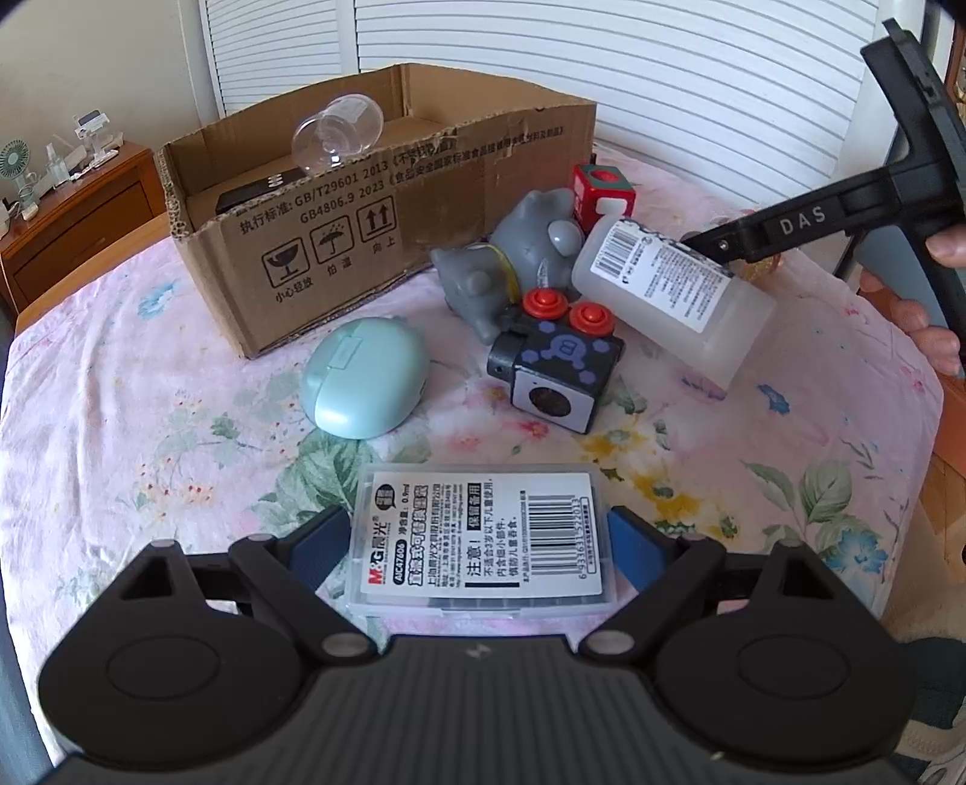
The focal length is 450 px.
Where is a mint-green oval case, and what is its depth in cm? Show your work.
Location: (366, 378)
Edges: (299, 378), (427, 378)
Span in the image = 427 - 299 = 128 px
Real span ≈ 5.3 cm
Depth = focal length · real span / span in the image = 450 · 5.3 / 128 = 18.6 cm
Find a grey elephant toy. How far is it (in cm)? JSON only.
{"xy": [514, 260], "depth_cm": 19.0}
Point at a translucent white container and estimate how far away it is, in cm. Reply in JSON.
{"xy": [671, 290], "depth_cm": 16.2}
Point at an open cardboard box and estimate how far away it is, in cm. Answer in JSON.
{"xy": [339, 242], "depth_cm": 19.2}
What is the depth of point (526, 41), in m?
0.44
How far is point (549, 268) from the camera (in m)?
0.19
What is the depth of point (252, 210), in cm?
15.2
